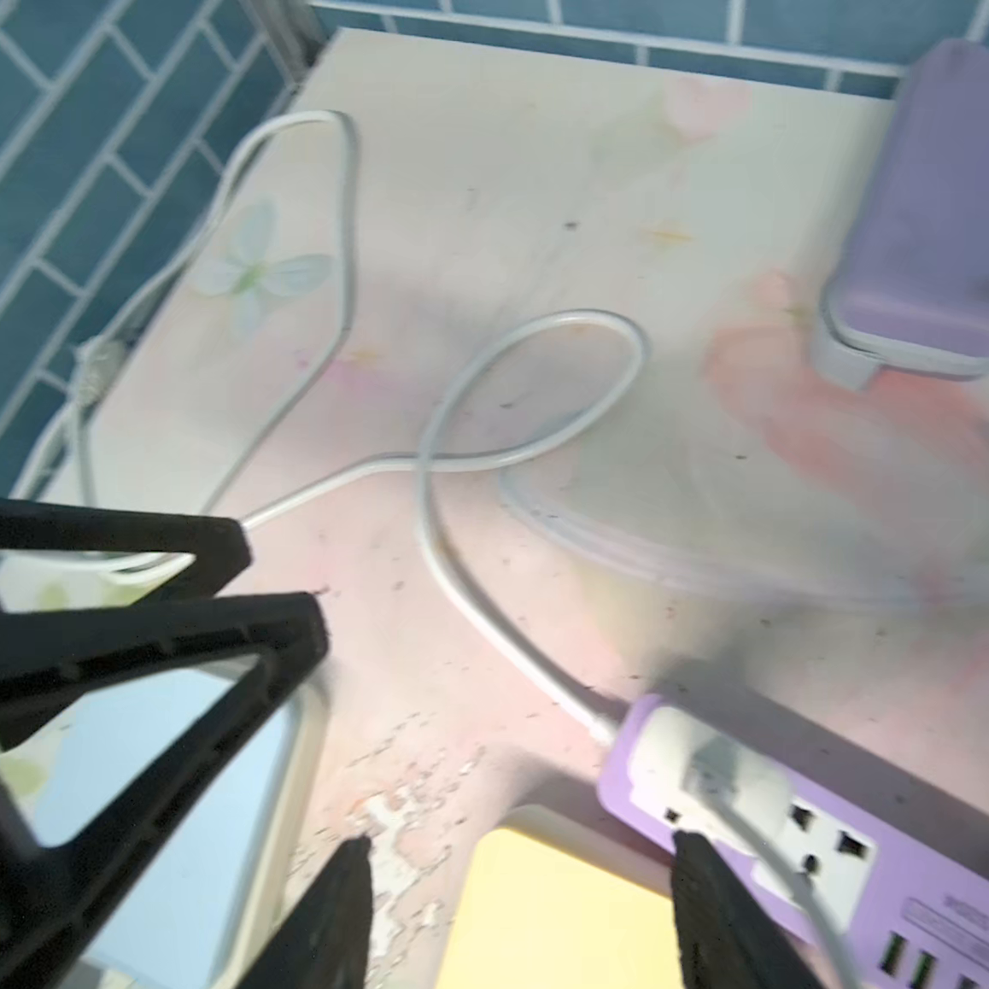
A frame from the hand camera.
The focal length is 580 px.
Approach-axis distance from fingertips to the purple power strip near [969, 955], please.

approx. 5.4 cm

Compute the x-y correction (gripper frame, no approach) needed to point the gripper at the purple power strip near [969, 955].

15.7 cm to the right, then 12.0 cm down

